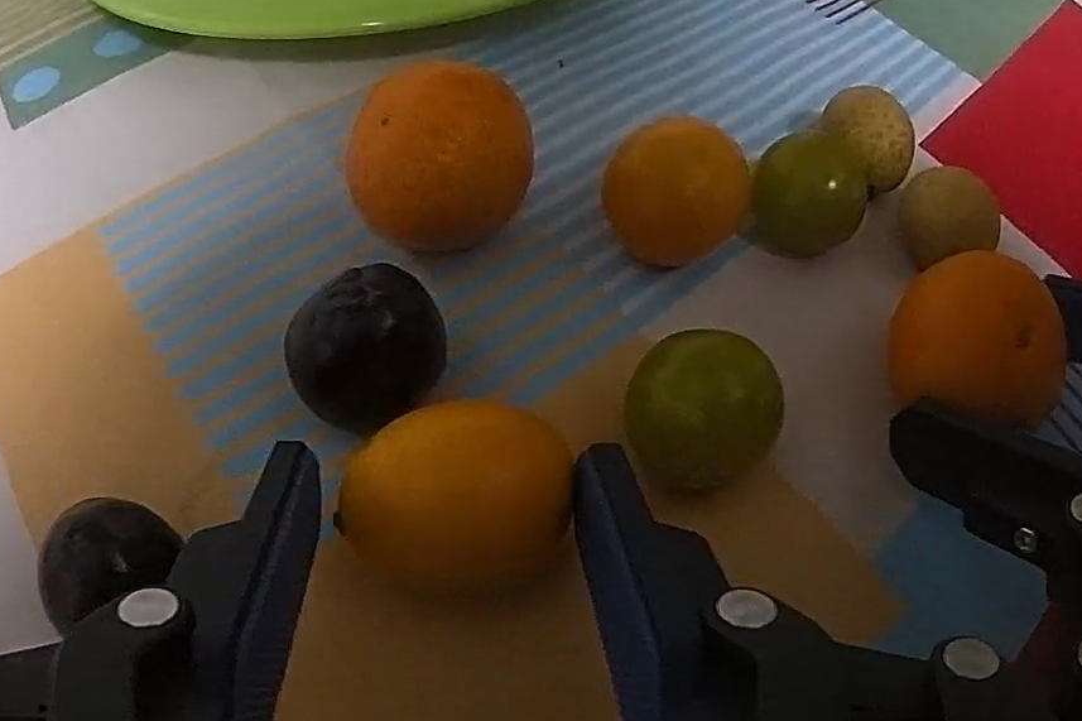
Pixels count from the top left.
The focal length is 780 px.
Prompt: The largest orange seen at [437, 164] width?
Response: 1.5 in

Prompt: dist the smaller orange seen at [676, 181] to the largest orange seen at [437, 164]?
Response: 1.9 in

